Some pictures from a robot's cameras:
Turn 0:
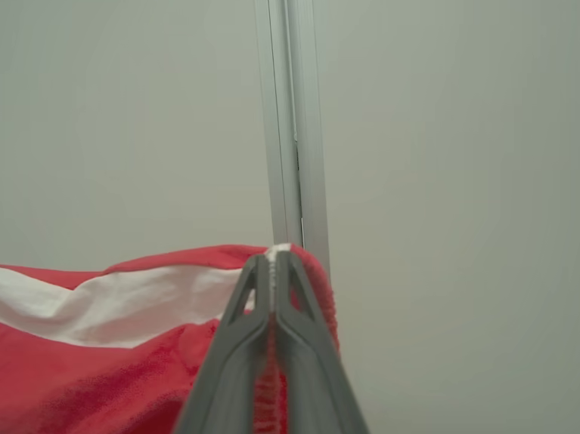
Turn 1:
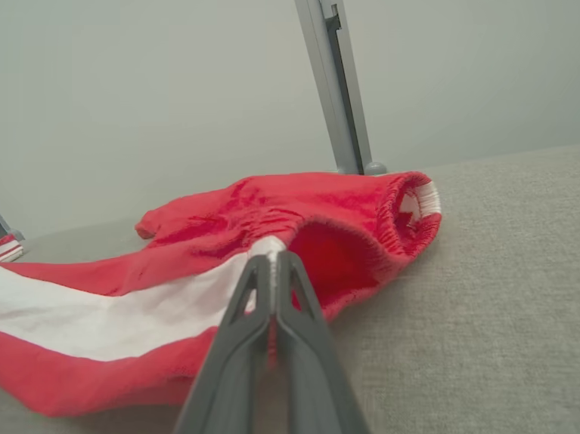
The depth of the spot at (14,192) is 0.963 metres.
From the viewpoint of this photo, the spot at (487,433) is 0.141 metres away.
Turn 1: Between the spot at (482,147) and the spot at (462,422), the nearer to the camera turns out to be the spot at (462,422).
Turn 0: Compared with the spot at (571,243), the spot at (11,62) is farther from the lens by 0.204 metres.
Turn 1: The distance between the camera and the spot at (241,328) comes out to 0.075 metres.
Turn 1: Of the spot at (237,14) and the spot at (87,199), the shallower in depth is the spot at (237,14).
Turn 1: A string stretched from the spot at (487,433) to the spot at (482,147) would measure 0.583 metres.
